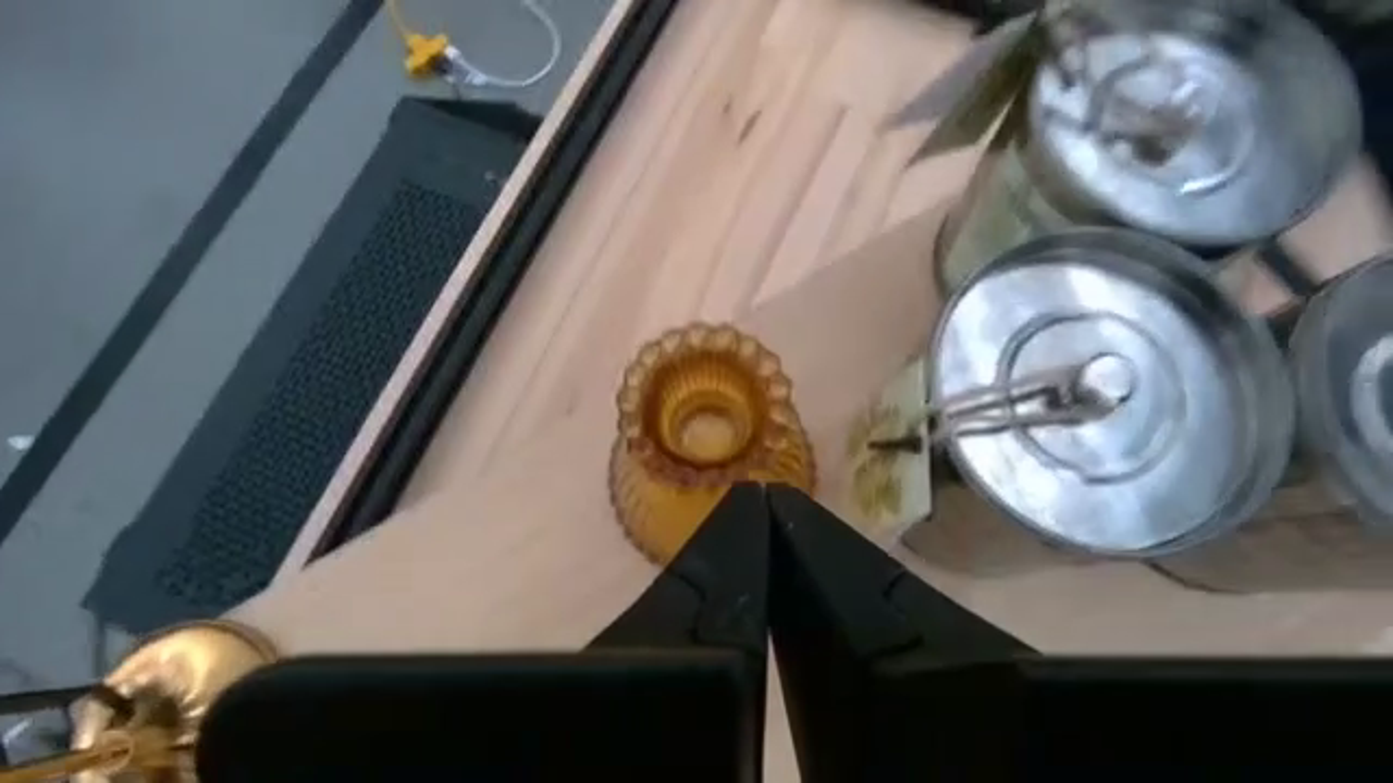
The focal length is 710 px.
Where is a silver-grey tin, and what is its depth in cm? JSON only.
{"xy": [1128, 486], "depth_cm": 15.0}
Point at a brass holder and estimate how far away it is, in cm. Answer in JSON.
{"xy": [162, 688], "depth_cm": 20.9}
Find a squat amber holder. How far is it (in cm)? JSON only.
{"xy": [712, 433], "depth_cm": 16.2}
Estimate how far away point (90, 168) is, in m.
1.424
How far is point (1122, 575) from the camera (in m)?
0.226
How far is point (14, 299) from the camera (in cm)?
134.6
